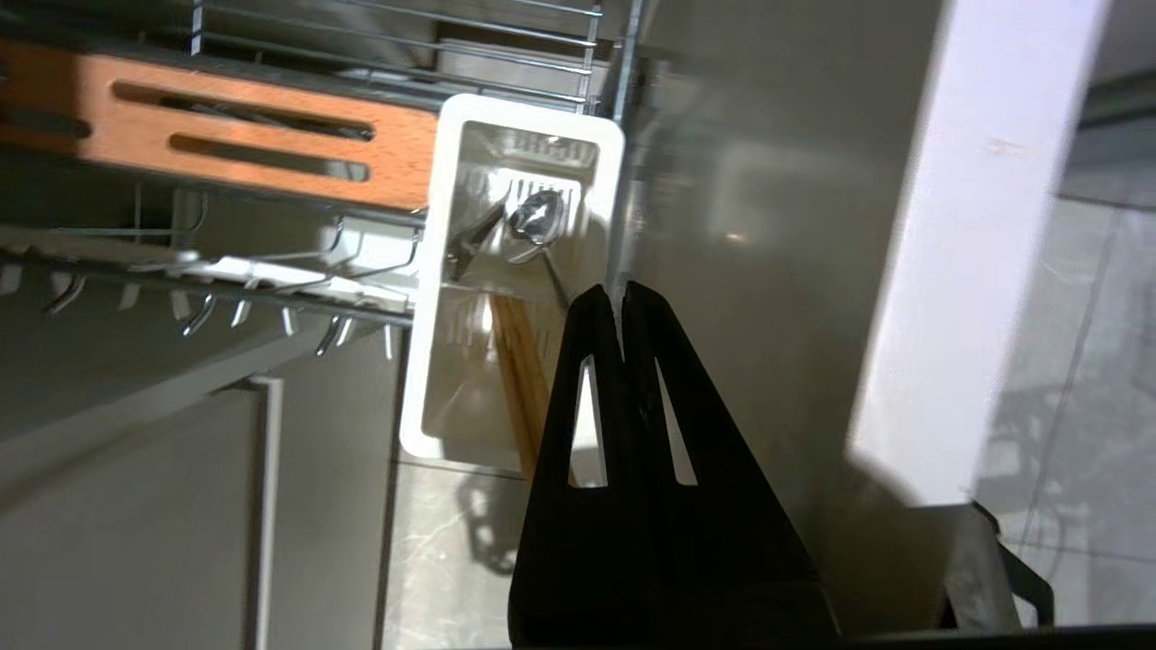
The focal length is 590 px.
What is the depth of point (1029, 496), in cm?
87.2
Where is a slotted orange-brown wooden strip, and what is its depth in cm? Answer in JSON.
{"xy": [225, 140], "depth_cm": 28.4}
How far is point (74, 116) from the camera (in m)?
0.282
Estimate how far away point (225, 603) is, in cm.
41.5
